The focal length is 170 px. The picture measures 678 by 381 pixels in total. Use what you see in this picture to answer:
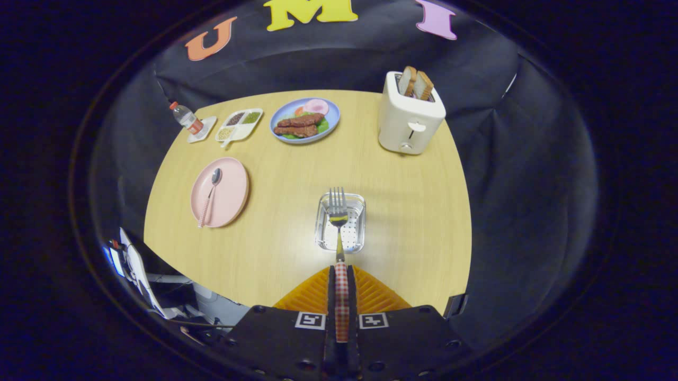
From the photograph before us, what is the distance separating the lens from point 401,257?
31.7 cm

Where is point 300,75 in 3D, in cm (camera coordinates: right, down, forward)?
(-18.7, -57.6, 53.5)

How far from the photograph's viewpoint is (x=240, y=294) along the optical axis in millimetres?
270

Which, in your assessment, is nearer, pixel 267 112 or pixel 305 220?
pixel 305 220

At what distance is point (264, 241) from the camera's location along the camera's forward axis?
333 millimetres

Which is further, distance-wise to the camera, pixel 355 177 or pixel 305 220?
pixel 355 177

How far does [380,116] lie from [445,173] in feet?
0.821

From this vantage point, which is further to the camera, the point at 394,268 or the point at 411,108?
the point at 394,268

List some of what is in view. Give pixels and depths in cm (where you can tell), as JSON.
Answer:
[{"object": "bottle", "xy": [186, 118]}, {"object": "round wooden table", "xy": [413, 222], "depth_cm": 34.7}, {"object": "white toaster", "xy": [408, 113], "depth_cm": 27.1}, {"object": "wire cutlery holder", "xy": [323, 233]}, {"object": "pink plate", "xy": [233, 190], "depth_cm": 37.3}, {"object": "small divided tray", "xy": [239, 125], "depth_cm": 45.1}]

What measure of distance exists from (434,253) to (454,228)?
0.087 m

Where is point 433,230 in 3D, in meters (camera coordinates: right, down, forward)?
(0.200, 0.095, 0.338)

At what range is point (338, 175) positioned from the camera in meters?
0.393

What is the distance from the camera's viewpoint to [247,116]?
1.528ft

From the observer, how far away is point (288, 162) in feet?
1.344

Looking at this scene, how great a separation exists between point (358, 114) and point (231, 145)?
1.375 ft

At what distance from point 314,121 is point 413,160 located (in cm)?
28.5

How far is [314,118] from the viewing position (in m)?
0.415

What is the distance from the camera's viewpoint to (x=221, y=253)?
31.0 centimetres
